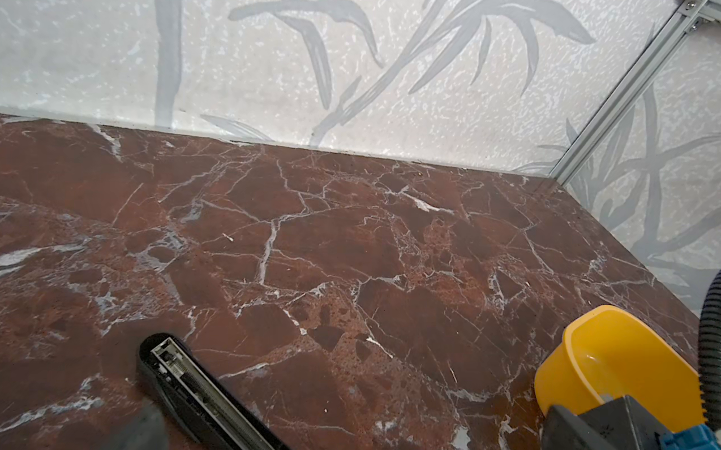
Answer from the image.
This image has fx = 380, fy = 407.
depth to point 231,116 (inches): 19.4
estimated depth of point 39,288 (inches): 10.3
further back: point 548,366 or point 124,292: point 548,366
